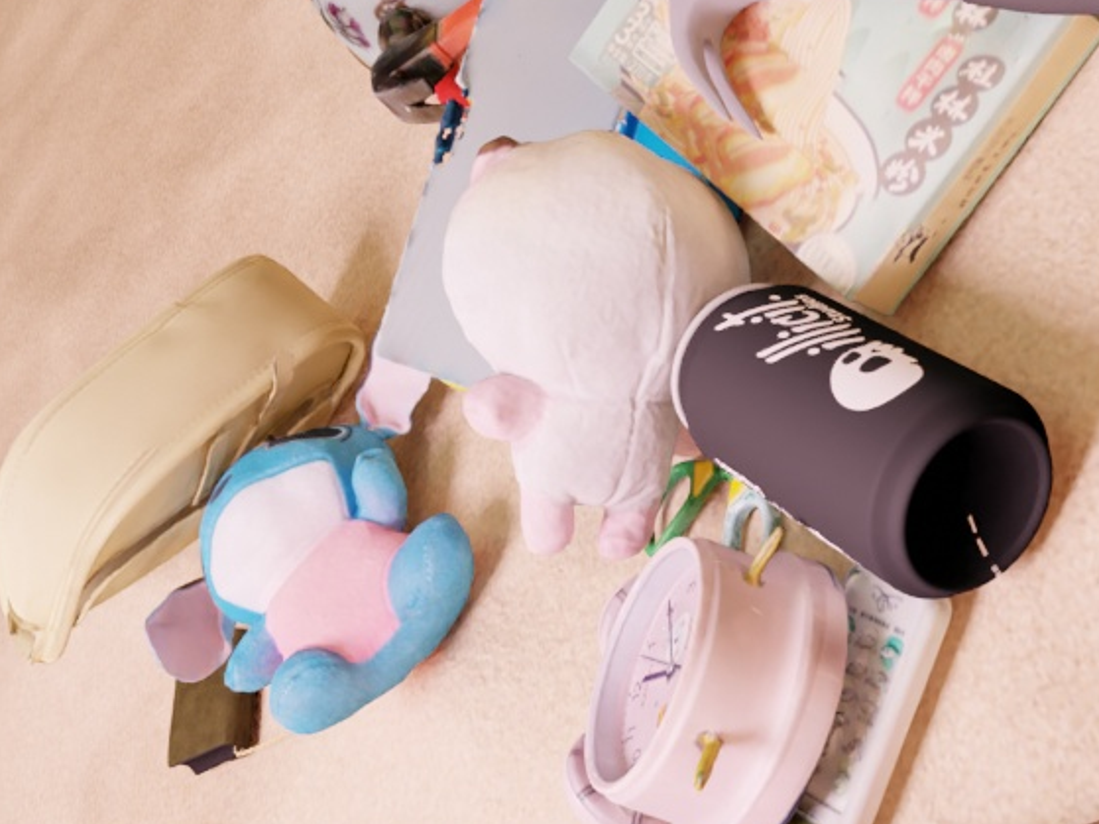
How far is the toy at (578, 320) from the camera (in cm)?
75.0
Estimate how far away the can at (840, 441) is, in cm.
67.3
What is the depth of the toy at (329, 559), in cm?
93.9
